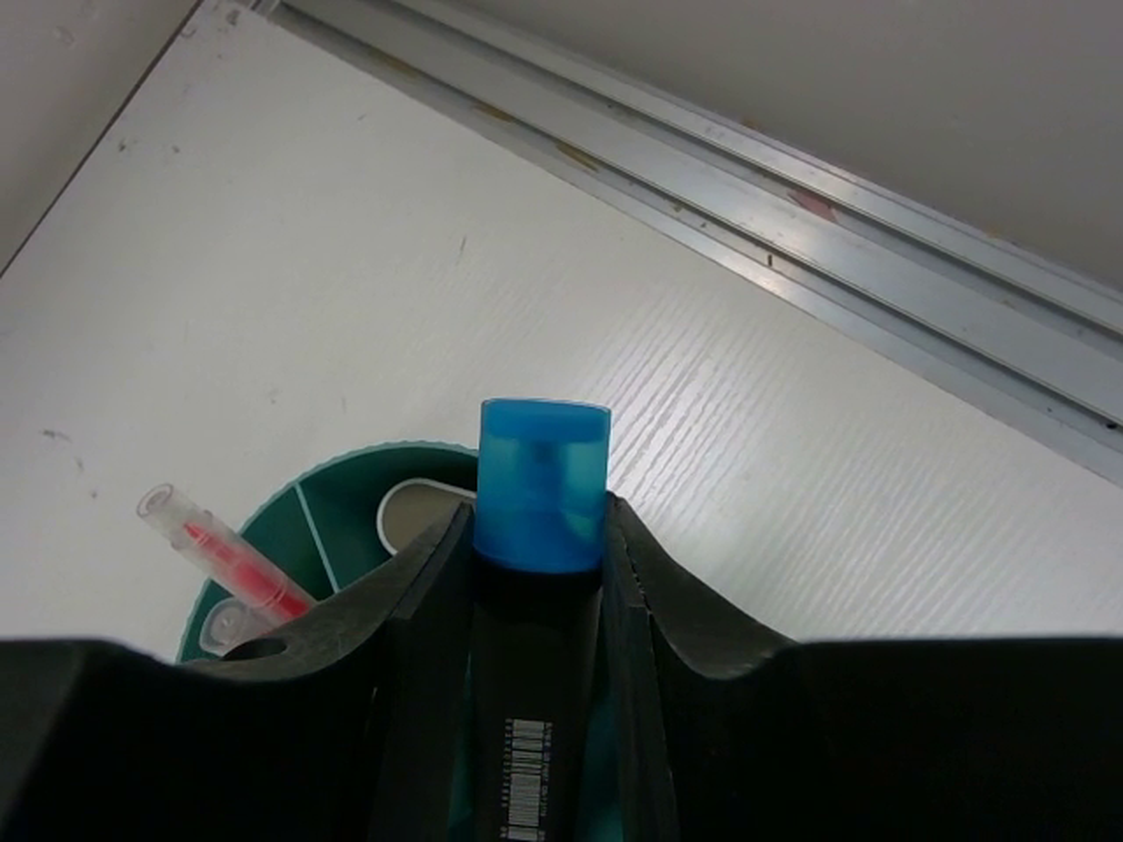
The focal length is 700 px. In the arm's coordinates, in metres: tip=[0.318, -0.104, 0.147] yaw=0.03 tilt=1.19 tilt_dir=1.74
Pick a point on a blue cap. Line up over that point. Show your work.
Blue cap: pixel (544, 448)
Where the gripper would land: (540, 515)
Offset right in the image ~ 0.009 m
Offset up in the image ~ 0.009 m
Image right, in the arm's axes = (cos(yaw), sin(yaw)) = (cos(0.03), sin(0.03)) = (1.000, 0.030)
Image up, in the arm's axes = (-sin(yaw), cos(yaw)) = (-0.030, 1.000)
Move = offset right * image right + offset up * image up = 0.009 * (1.000, 0.030) + 0.009 * (-0.030, 1.000) = (0.009, 0.009) m
New position = tip + move = (0.318, -0.104) + (0.009, 0.009) = (0.327, -0.095) m
Distance to move = sqrt(0.009**2 + 0.009**2) = 0.013 m
Lined up already (within 0.02 m)? 0.013 < 0.02, so yes
